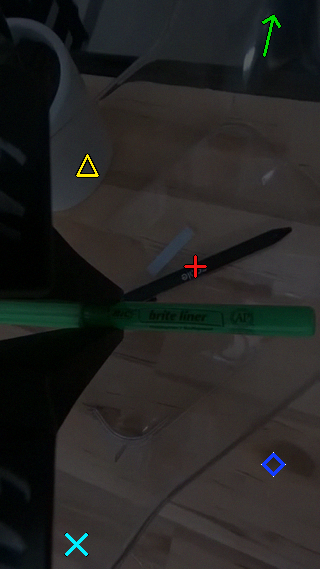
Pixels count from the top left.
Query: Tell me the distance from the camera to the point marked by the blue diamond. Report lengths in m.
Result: 0.188 meters
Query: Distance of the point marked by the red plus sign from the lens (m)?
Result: 0.211 meters
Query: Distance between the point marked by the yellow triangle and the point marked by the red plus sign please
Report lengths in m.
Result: 0.110 meters
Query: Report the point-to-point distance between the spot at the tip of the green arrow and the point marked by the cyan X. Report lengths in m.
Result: 0.426 meters
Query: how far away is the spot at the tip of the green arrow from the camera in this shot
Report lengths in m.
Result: 0.228 meters
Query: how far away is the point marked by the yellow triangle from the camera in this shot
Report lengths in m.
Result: 0.215 meters
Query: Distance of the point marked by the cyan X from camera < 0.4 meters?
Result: yes
